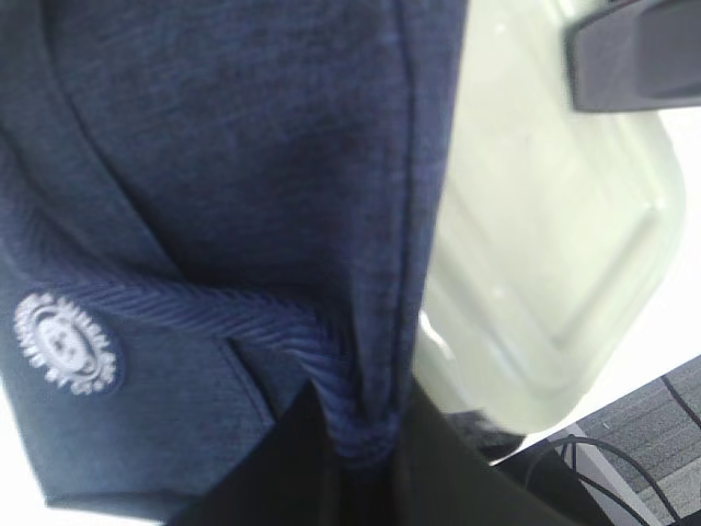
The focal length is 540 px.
[INFO] viewer distance to the surface at (395, 409) (cm): 9
[INFO] the surface at (4, 476) range from camera (cm): 28
[INFO] greater camera distance (the surface at (410, 459), the surface at (643, 351)): surface at (643, 351)
[INFO] closer one (the surface at (467, 459), the surface at (667, 323)): surface at (467, 459)
[INFO] sensor-to-surface at (412, 415) distance (cm): 9
[INFO] the surface at (643, 351) / the surface at (467, 459) distance (cm): 36
